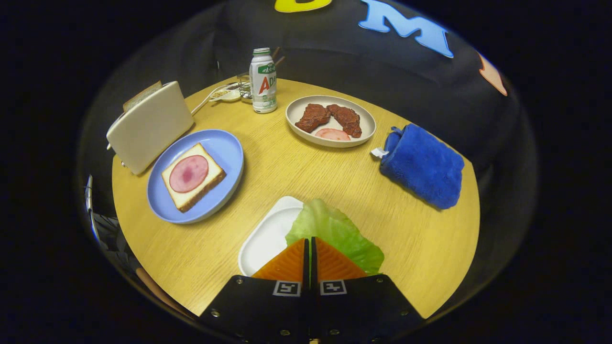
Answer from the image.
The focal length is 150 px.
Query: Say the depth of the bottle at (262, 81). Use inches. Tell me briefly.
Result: In this image, the depth of the bottle at (262, 81) is roughly 10.6 in.
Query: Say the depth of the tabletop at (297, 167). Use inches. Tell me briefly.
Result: In this image, the depth of the tabletop at (297, 167) is roughly 10.0 in.
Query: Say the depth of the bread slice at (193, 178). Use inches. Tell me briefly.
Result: In this image, the depth of the bread slice at (193, 178) is roughly 7.6 in.
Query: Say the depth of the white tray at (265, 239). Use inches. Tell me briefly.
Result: In this image, the depth of the white tray at (265, 239) is roughly 6.8 in.
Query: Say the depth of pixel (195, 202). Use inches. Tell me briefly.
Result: In this image, the depth of pixel (195, 202) is roughly 7.1 in.
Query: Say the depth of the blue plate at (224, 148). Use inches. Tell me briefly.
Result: In this image, the depth of the blue plate at (224, 148) is roughly 9.9 in.
